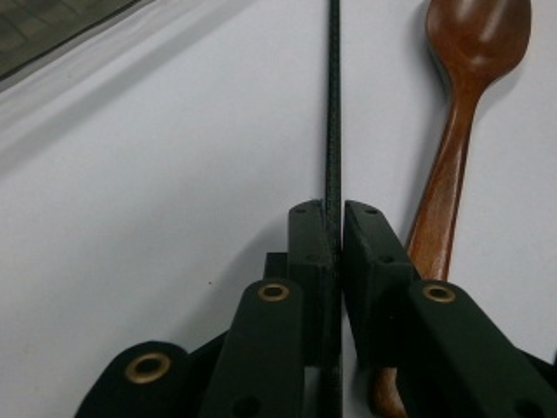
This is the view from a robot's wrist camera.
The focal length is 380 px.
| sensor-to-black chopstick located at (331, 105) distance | 136 millimeters |
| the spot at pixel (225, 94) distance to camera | 141 millimeters |
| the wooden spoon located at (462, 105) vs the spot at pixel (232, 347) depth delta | 71 millimeters |
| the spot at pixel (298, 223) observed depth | 90 millimeters |
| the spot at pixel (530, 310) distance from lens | 107 millimeters |
